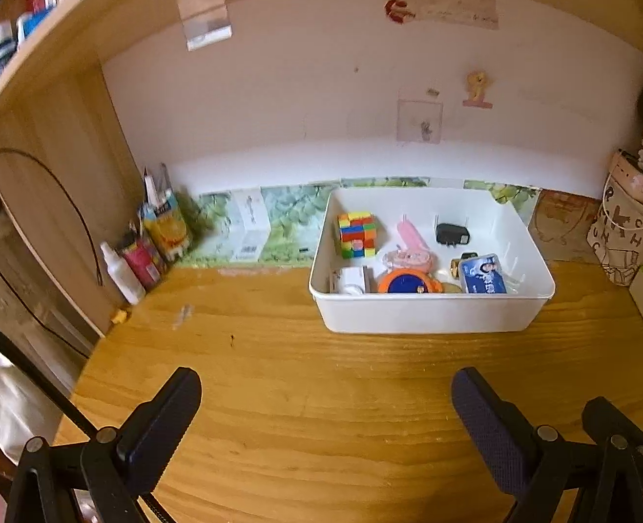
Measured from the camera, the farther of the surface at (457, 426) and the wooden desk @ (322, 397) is the wooden desk @ (322, 397).
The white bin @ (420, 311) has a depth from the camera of 330 millimeters.
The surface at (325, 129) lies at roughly 447 millimeters from the camera.
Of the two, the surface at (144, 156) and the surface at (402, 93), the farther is the surface at (144, 156).
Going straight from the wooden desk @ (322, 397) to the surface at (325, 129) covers 388 millimeters.
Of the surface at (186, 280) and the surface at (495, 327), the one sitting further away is the surface at (186, 280).
